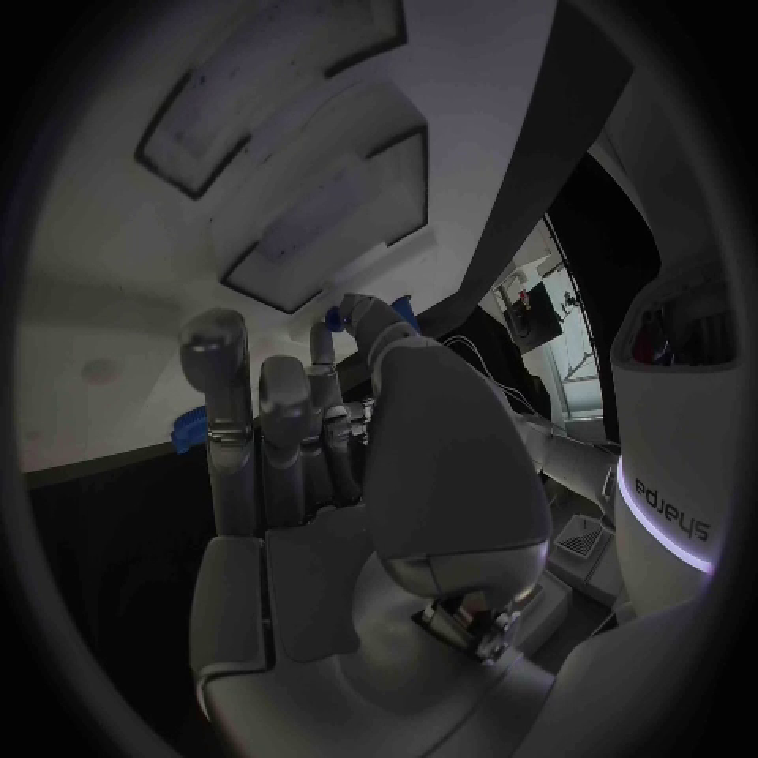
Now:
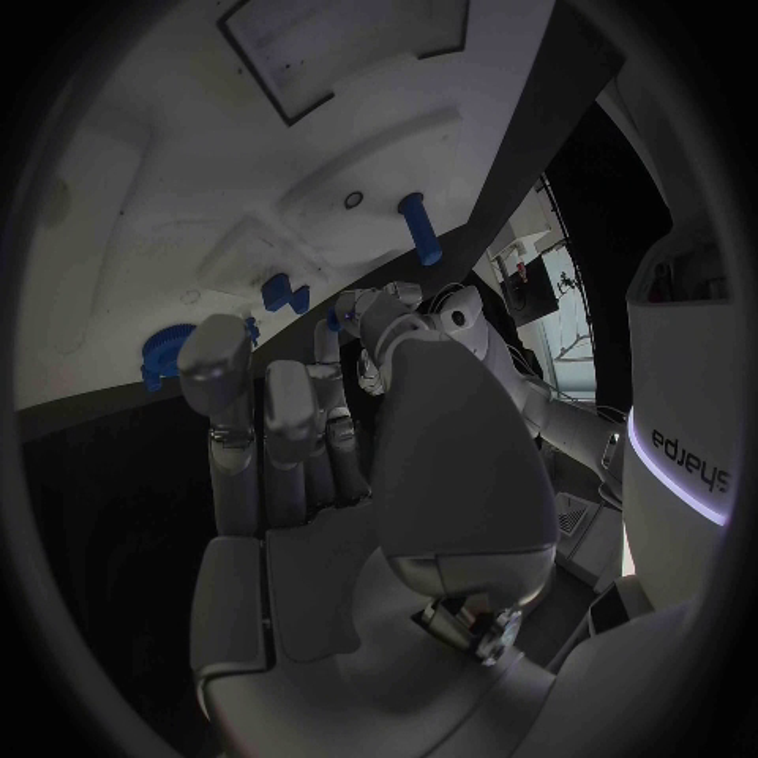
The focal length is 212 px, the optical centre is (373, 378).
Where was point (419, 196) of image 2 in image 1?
[406, 298]
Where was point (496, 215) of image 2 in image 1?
[486, 278]
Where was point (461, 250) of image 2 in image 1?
[457, 307]
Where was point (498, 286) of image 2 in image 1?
[501, 316]
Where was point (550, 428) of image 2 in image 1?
[551, 464]
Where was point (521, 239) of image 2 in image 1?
[522, 267]
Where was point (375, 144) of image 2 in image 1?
[362, 278]
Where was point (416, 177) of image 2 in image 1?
[402, 287]
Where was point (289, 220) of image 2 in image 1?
[297, 337]
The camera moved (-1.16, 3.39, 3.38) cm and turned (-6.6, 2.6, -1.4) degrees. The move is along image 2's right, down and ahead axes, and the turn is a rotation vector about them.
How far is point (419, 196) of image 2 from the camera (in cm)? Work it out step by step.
Same point in image 1: (406, 298)
Lens distortion: too large to triangulate
Estimated depth ≈ 13.1 cm
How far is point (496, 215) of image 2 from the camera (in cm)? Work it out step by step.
Same point in image 1: (486, 278)
Lens distortion: too large to triangulate
Estimated depth ≈ 22.5 cm
